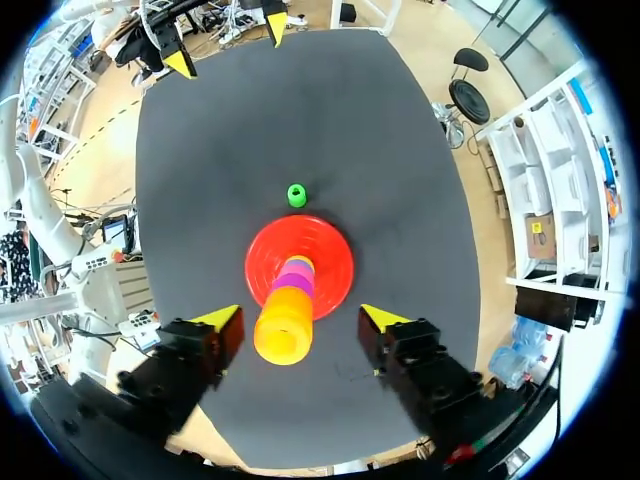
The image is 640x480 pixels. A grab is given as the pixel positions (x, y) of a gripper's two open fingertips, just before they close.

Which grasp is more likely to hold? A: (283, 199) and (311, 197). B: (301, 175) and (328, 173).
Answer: A

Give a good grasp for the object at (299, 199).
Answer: [[283, 197], [311, 197]]

